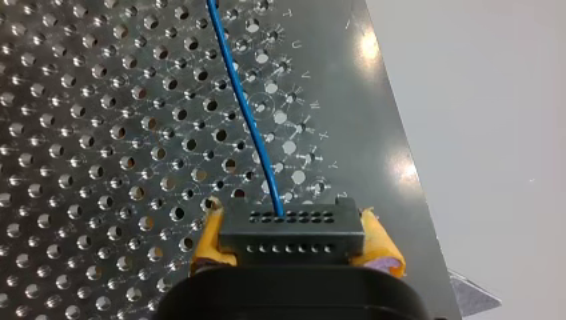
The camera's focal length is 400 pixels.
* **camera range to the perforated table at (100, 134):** 25 cm
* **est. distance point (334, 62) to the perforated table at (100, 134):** 15 cm
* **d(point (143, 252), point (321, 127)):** 14 cm
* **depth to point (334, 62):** 25 cm
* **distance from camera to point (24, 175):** 25 cm
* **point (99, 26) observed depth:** 25 cm
